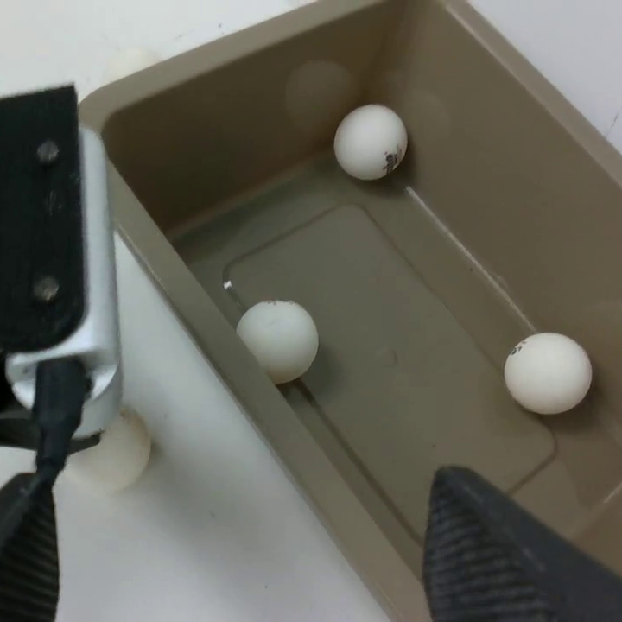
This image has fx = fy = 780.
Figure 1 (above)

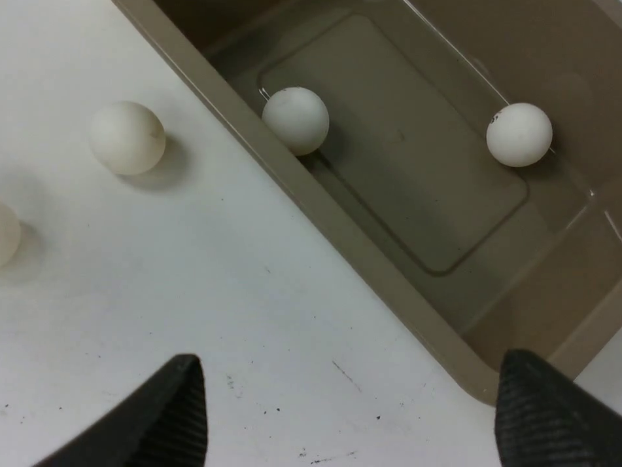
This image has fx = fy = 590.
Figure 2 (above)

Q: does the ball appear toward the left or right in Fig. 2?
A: left
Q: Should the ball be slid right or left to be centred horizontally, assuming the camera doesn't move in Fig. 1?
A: left
